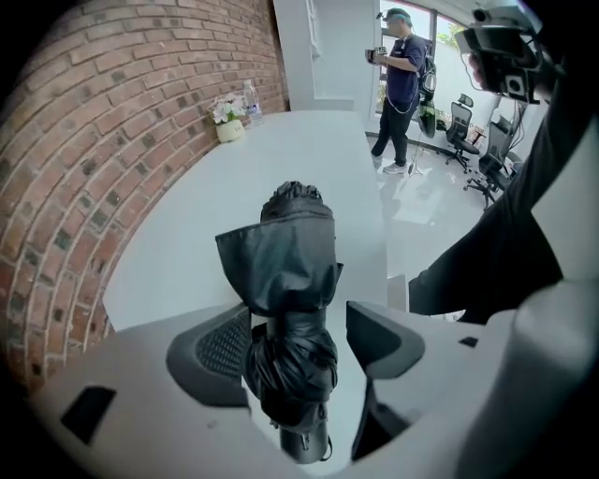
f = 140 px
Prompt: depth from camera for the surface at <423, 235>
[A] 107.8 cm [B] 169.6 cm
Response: [A] 107.8 cm

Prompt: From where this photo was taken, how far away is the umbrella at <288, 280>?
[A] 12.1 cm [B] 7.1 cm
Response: [B] 7.1 cm

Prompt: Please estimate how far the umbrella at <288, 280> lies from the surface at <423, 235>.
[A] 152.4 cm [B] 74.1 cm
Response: [A] 152.4 cm

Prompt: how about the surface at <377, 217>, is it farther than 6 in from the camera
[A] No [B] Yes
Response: [B] Yes

